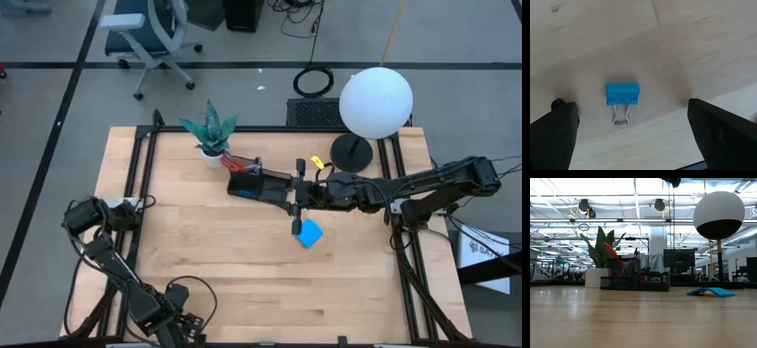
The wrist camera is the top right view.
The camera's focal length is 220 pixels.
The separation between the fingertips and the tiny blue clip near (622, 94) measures 1 centimeter.
